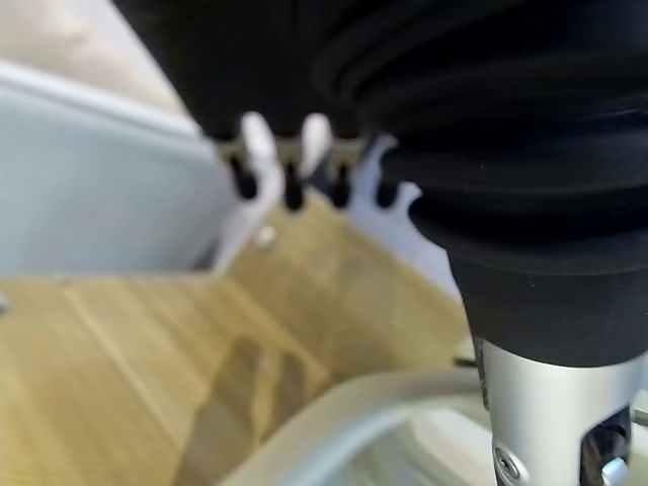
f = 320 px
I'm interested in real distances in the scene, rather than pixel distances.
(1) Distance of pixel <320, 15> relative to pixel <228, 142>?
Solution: About 2.9 inches.
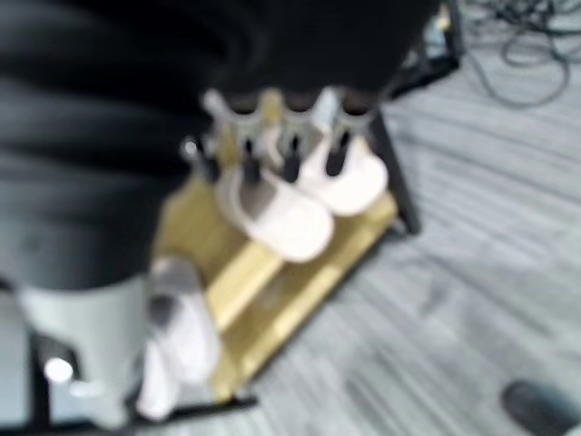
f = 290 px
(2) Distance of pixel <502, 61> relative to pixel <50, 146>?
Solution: About 38.9 inches.
